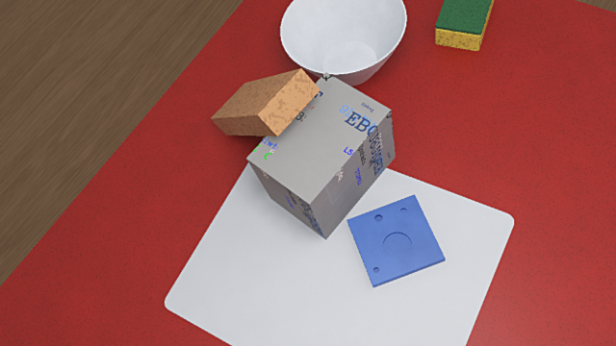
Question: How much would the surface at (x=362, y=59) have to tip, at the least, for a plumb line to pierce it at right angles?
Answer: 0 degrees

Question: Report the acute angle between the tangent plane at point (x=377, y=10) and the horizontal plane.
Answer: 63 degrees

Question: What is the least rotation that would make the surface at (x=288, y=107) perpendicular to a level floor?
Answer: 43 degrees

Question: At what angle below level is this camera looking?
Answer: 61 degrees

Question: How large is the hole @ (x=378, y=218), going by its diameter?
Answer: 0.9cm

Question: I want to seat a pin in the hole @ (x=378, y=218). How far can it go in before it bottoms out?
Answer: 0.6cm

